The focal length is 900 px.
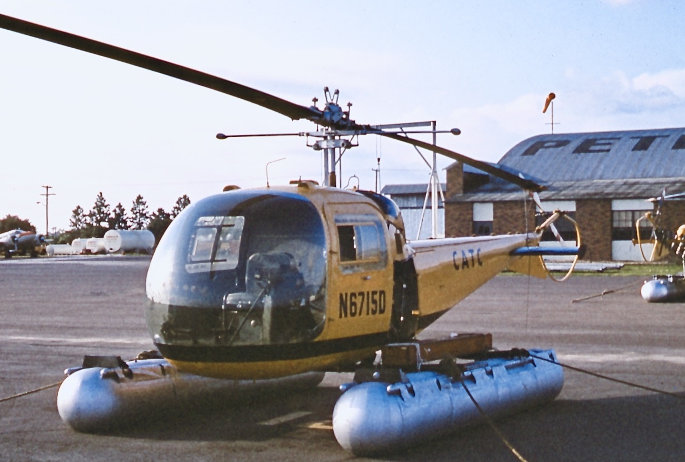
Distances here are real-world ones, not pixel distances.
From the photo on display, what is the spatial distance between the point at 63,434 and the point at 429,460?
3782 mm

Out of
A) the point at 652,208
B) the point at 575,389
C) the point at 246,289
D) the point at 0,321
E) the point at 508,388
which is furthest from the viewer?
the point at 652,208

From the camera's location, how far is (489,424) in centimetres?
854

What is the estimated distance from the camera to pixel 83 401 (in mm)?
8822

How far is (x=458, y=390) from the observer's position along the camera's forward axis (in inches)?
346

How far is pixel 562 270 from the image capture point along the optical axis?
4011 cm

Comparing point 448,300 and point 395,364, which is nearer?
point 395,364

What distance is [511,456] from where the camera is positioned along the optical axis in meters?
7.88

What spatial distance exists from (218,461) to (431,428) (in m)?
1.95

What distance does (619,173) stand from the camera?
176 ft

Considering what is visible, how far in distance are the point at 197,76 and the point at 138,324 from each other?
45.4ft

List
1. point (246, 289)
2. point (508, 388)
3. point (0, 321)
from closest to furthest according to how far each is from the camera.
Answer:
point (246, 289) → point (508, 388) → point (0, 321)

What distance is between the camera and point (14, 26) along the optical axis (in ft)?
19.7

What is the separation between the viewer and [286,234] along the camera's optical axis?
8.28m

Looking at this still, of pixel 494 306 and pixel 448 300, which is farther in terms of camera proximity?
pixel 494 306

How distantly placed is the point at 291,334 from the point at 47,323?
13700mm

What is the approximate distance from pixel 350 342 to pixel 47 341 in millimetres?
9812

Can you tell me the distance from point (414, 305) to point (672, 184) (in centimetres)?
4415

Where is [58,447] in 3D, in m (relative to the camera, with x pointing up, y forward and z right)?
(-2.04, 8.46, -2.68)

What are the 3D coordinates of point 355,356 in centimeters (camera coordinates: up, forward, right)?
(-127, 902, 13)

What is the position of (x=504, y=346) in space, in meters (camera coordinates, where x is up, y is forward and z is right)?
(-1.98, 15.36, 2.80)

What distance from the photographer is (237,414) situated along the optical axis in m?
10.1

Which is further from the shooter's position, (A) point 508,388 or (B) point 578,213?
(B) point 578,213
